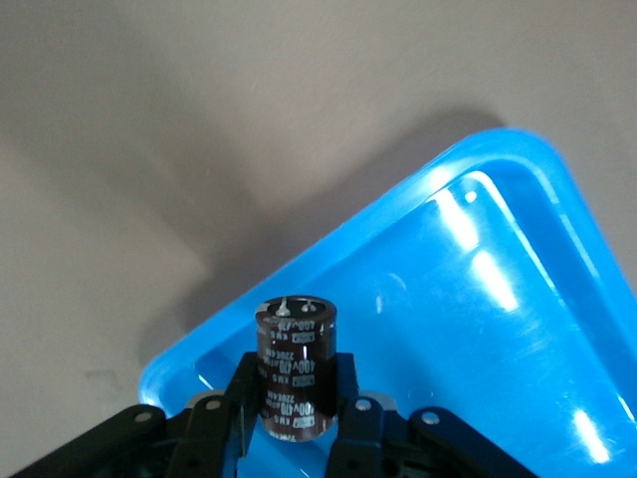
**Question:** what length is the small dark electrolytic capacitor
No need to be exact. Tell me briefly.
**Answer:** The object referred to as the small dark electrolytic capacitor is roughly 5 centimetres long.

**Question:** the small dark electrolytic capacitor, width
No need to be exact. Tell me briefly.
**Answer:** To fit around the small dark electrolytic capacitor, the fingers should spread 3 centimetres.

